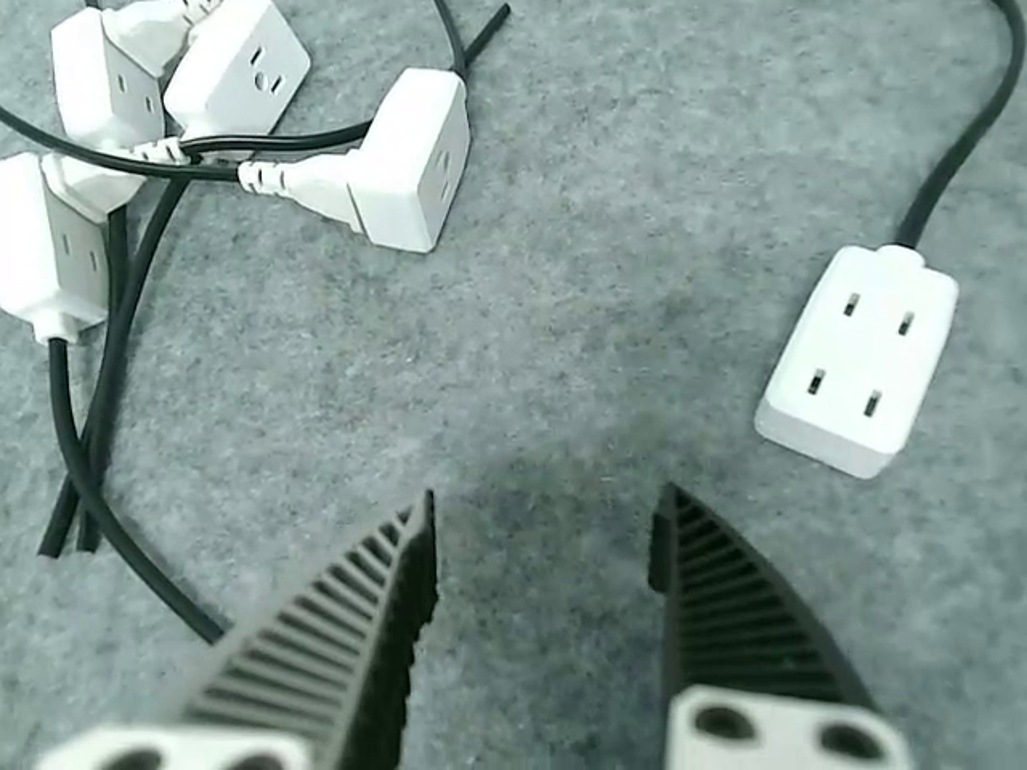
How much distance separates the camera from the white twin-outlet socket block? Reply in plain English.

Roughly 159 millimeters.

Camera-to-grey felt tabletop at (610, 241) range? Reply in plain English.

That's 209 millimeters.

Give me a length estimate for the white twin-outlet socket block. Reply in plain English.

56 millimeters end to end.

